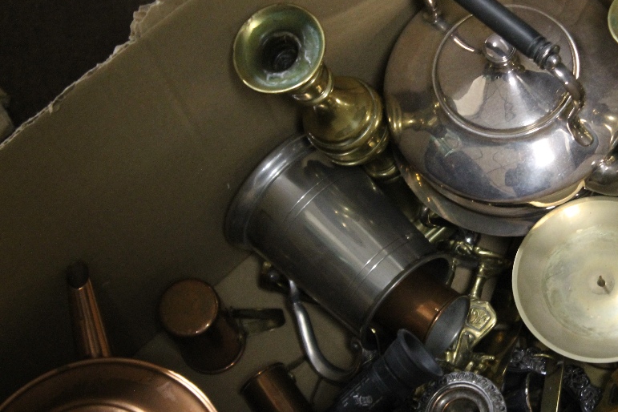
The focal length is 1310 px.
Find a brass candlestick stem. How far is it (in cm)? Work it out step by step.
Position in the image: (314, 87)
Opposite edges: (250, 18), (396, 175)
Span in the image = sqrt((396 - 250)^2 + (175 - 18)^2) = 214 px
Physical span: about 14.2 cm
Distance from the camera = focal length * physical span / span in the image = 1310 * 14.2 / 214 = 86.9 cm
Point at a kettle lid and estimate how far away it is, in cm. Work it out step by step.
Position in the image: (499, 78)
Opposite edges: (432, 78), (578, 73)
Span in the image = sqrt((578 - 432)^2 + (78 - 73)^2) = 146 px
Physical span: about 9.4 cm
Distance from the camera = focal length * physical span / span in the image = 1310 * 9.4 / 146 = 84.3 cm
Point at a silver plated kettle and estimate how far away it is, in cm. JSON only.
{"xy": [508, 99], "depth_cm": 84.2}
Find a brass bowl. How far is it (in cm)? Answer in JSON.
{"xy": [600, 280], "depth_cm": 87.1}
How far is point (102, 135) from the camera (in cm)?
85.9
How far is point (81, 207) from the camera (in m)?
0.884
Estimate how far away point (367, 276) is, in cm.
90.0
